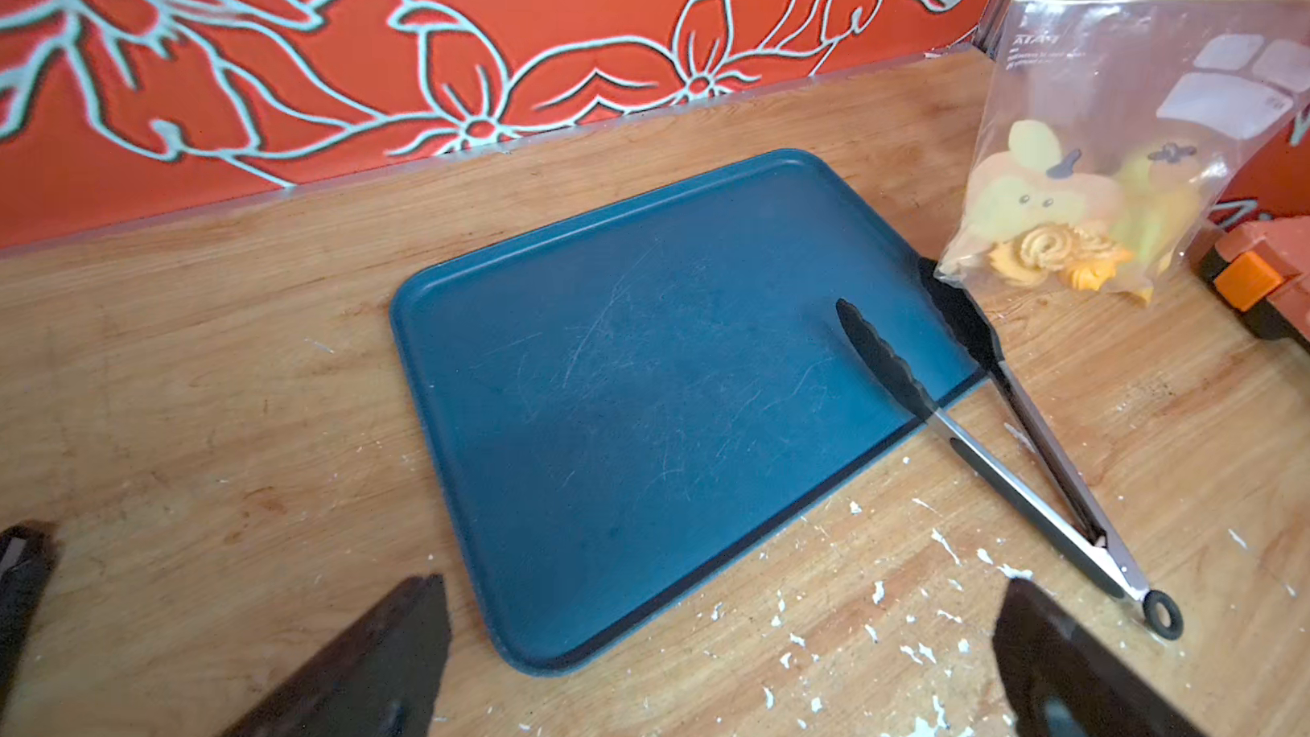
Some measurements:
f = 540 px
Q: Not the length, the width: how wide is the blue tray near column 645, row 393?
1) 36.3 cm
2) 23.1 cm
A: 1
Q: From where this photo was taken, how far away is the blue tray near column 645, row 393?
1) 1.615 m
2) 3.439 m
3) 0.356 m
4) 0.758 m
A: 3
